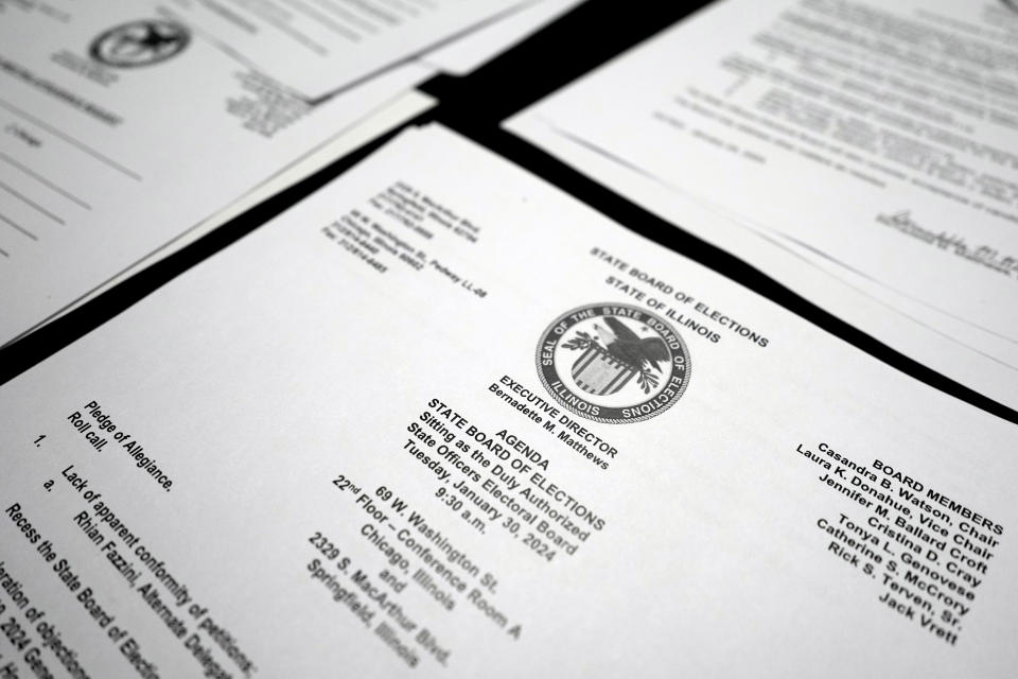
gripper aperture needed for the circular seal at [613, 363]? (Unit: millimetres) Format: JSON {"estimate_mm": 29}
